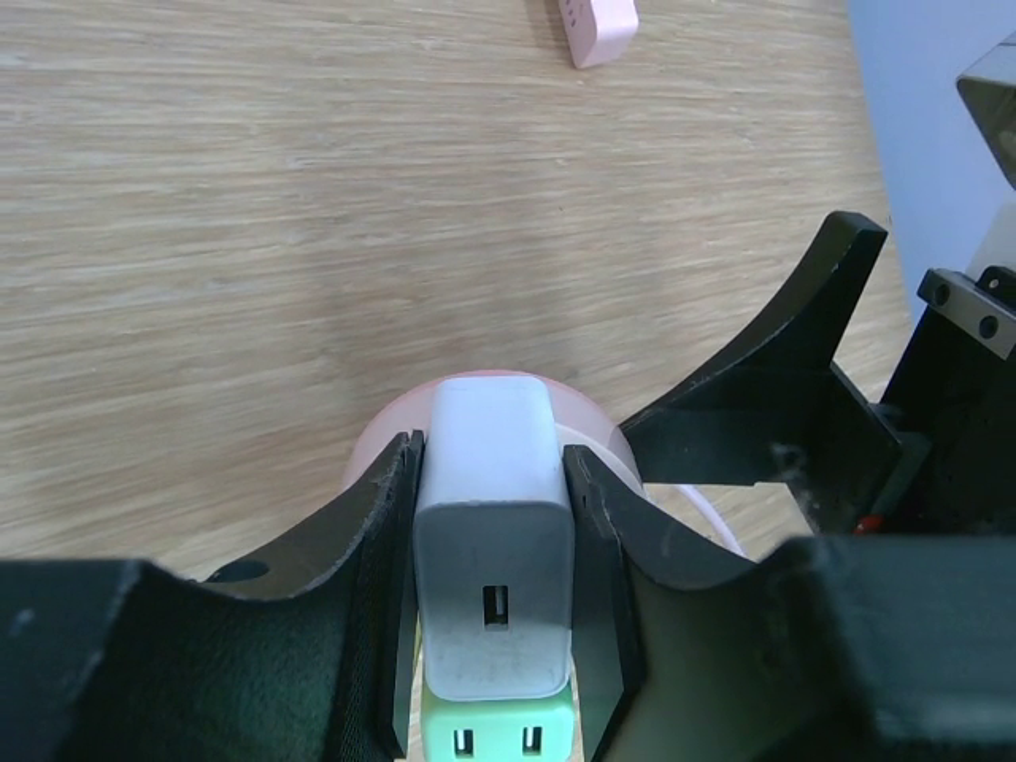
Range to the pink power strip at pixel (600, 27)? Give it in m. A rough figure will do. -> About 0.34 metres
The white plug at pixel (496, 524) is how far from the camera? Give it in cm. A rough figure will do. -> About 11 centimetres
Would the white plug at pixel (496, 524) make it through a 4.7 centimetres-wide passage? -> Yes
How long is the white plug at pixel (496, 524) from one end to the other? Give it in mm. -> About 72 millimetres
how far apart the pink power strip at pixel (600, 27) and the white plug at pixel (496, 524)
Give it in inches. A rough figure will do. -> About 13 inches
